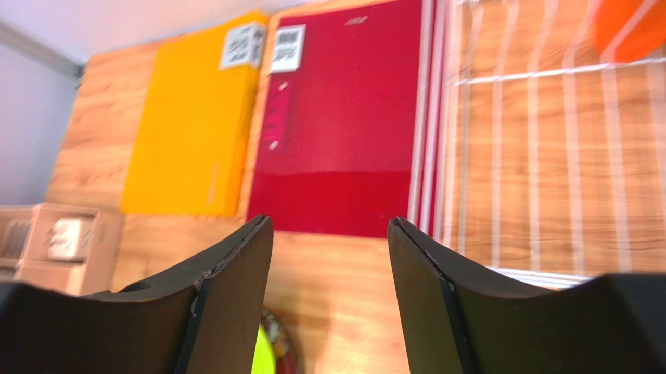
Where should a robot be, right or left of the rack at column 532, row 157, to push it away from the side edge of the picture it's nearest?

right

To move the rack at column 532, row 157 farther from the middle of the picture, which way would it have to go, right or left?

right

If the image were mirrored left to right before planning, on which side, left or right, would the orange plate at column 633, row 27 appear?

left

